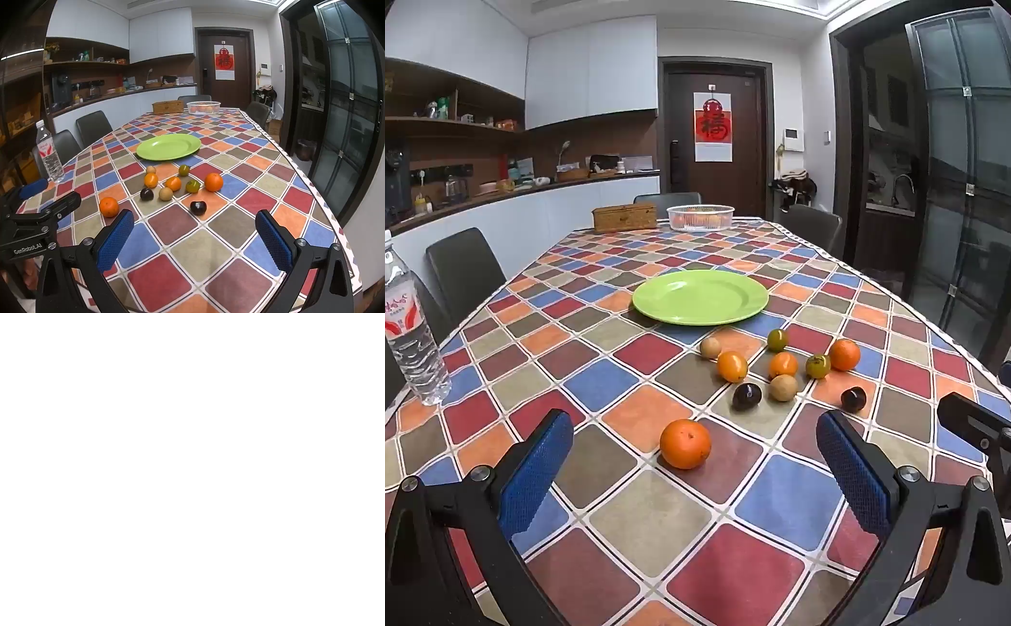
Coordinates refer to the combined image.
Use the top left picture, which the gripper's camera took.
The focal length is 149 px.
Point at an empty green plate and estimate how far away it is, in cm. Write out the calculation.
Pixel: (168, 146)
Opposite edges: (135, 151), (201, 143)
Size in pixels = √((201 − 135)² + (151 − 143)²) = 66 px
Physical size ≈ 22.1 cm
Distance = focal length × physical size ÷ size in pixels = 149 × 22.1 ÷ 66 = 49.9 cm
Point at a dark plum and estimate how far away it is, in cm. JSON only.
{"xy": [198, 207], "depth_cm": 24.4}
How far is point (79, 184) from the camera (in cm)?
34.2
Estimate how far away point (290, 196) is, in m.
0.272
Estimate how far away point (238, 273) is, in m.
0.154
